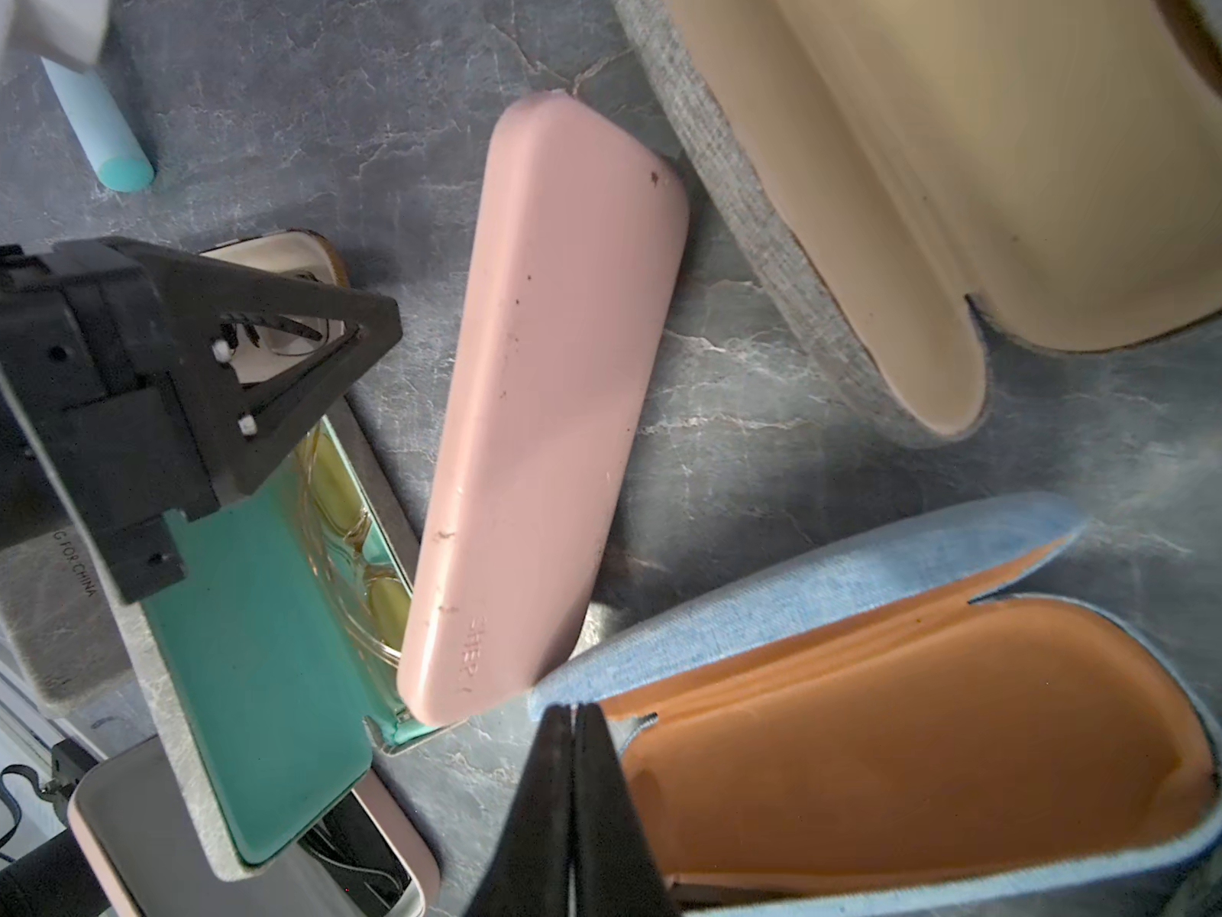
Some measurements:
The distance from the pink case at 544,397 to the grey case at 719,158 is 0.070 m.
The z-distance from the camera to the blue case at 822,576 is 0.126 m.
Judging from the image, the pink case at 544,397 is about 0.163 m long.
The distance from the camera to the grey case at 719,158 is 0.124 m.
